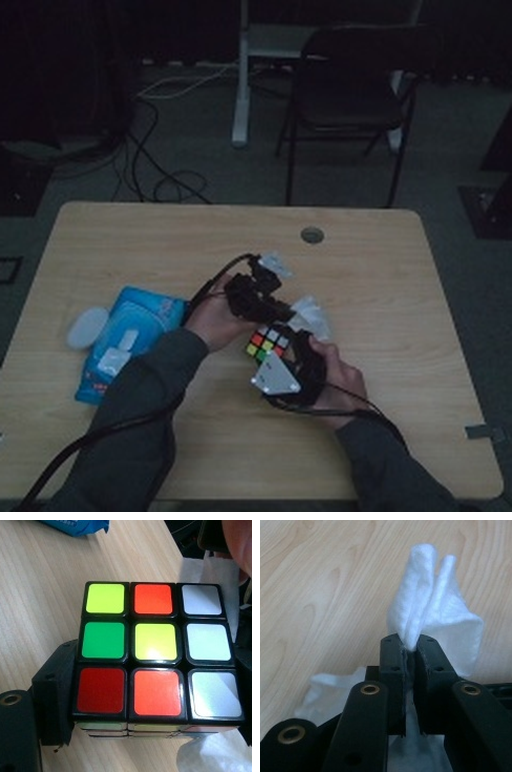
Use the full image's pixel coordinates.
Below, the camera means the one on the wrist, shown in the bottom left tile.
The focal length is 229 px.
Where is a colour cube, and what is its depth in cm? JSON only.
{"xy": [157, 650], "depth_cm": 7.2}
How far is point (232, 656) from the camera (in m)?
0.071
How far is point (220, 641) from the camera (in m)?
0.074
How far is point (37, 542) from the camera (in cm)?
19.2
